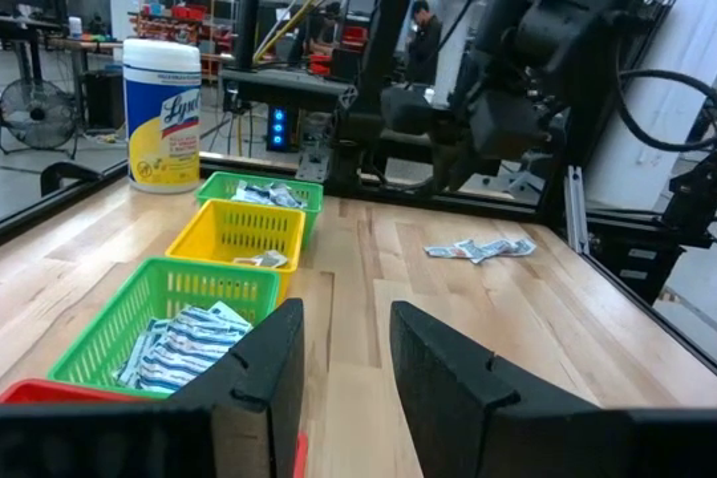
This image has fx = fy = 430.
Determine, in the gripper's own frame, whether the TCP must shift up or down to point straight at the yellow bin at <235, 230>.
down

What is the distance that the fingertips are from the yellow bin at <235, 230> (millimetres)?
419

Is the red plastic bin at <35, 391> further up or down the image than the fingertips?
down

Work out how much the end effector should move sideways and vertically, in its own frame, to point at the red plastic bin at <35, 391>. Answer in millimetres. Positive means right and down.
(-157, 96)

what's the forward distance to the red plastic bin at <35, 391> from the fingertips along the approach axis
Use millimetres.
89

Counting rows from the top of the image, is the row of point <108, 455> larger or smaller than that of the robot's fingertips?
larger

